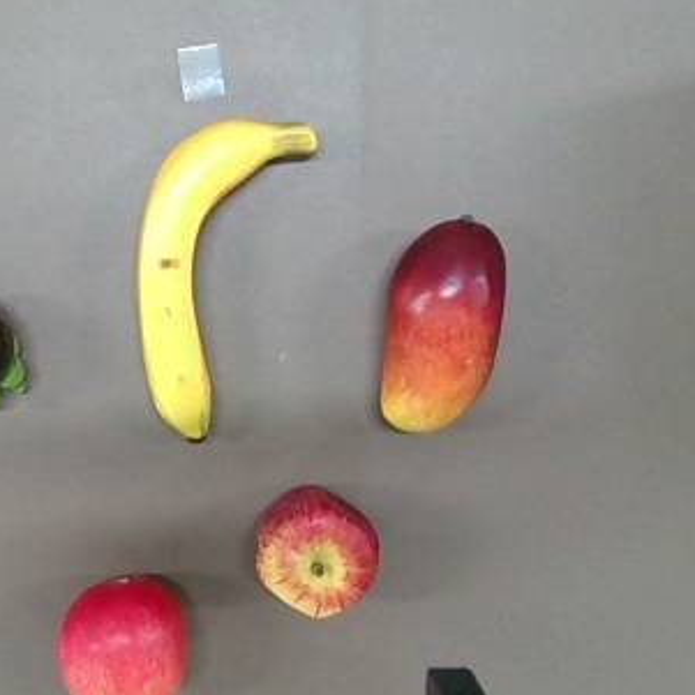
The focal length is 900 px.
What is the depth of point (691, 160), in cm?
51.3
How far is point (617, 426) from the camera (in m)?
0.54
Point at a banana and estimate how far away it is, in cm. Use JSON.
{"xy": [225, 153], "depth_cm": 48.7}
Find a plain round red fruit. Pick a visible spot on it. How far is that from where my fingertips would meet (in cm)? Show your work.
Where the fingertips would meet: at (168, 692), depth ≈ 16.4 cm
Plain round red fruit: at (121, 638), depth ≈ 49.7 cm
Ahead = object depth - fingertip depth = 49.7 - 16.4 = 33.3 cm
Right of the fingertips ≈ -4.7 cm
Down from the fingertips ≈ 9.6 cm
Total distance = √(ahead² + right² + down²) = √(33.3² + (-4.7)² + 9.6²) = 35.0 cm
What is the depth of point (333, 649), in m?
0.56
